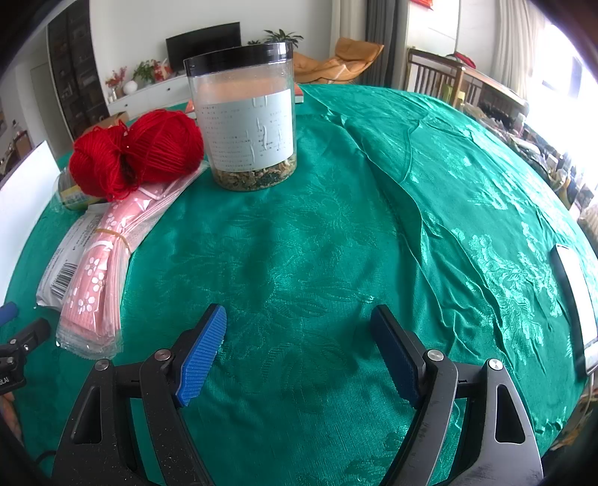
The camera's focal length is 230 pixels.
The spot at pixel column 129, row 280 and the spot at pixel column 181, row 286: distance?
A. 5.0 centimeters
B. 10.8 centimeters
Answer: A
Tell me how far into the scene the spot at pixel column 230, row 197 sits, measured from the camera.
A. 20.1 centimeters
B. 9.7 centimeters
Answer: A
Range to the spot at pixel column 191, row 141?
A. 16.5 centimeters
B. 9.7 centimeters
C. 5.7 centimeters
Answer: A
Compared with the spot at pixel column 324, row 64, is the spot at pixel column 472, row 207 farther from the camera?
A. Yes
B. No
Answer: B
Estimate the distance from the camera to the spot at pixel column 129, row 280.
A. 3.0 centimeters
B. 14.3 centimeters
C. 5.0 centimeters
D. 8.5 centimeters
Answer: B
Guess how far the spot at pixel column 187, row 366 is from the lens.
A. 3.8 centimeters
B. 6.6 centimeters
C. 11.6 centimeters
Answer: B
For this image, determine the depth of the spot at pixel column 181, row 286.
A. 6.5 centimeters
B. 31.4 centimeters
C. 69.1 centimeters
D. 14.3 centimeters
Answer: D
Judging from the image, how far is the spot at pixel column 324, row 64 from the spot at pixel column 472, row 207?
A. 181.1 centimeters
B. 95.4 centimeters
Answer: A
